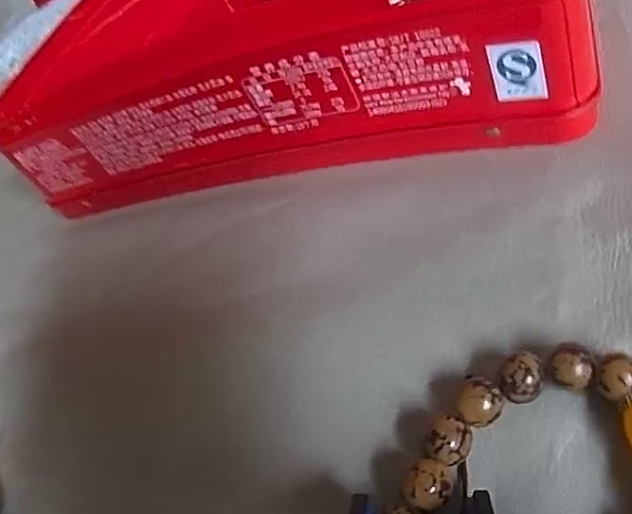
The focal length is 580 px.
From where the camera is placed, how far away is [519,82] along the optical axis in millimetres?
156

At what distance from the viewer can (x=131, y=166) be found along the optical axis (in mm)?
228

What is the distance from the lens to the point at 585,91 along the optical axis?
15.6 centimetres

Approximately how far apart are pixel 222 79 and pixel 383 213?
0.224ft

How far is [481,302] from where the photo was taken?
14.6cm

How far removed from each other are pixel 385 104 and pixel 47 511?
6.76 inches

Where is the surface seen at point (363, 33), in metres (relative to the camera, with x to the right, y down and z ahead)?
(0.011, -0.064, 0.157)

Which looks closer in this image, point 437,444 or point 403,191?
point 437,444

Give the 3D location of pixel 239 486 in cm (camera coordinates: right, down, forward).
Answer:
(-2.2, 5.9, 14.4)

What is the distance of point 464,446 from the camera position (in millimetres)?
122

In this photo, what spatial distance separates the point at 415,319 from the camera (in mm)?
151

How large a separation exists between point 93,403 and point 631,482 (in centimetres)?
16.7

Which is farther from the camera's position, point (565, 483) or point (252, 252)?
point (252, 252)

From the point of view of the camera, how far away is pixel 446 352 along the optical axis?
141mm

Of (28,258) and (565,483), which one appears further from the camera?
(28,258)

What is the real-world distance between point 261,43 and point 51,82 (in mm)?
163

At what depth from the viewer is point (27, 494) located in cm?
17.8

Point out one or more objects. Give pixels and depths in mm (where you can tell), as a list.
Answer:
- open red tin (323, 93): 178 mm
- brown bead bracelet (541, 473)
